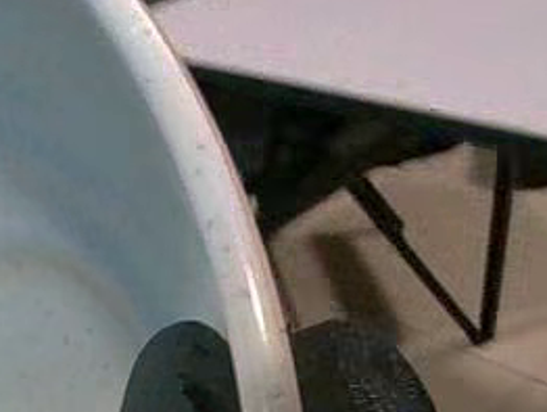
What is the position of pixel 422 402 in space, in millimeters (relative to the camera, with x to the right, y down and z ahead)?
(13, 17, 75)

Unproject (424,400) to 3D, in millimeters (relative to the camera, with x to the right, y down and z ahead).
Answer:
(14, 18, 76)

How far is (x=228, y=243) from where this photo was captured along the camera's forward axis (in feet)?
0.218

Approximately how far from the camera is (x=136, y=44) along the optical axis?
71 mm

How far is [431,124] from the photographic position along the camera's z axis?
19.41 inches

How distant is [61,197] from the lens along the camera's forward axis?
0.117 m

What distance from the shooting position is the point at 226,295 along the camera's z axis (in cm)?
6.7

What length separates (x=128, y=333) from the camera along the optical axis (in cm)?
11.3

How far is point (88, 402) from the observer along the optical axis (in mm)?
117

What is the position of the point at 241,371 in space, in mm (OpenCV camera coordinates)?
(-3, 13, 65)

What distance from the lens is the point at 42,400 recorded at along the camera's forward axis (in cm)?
12.2

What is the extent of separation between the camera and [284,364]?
64 mm
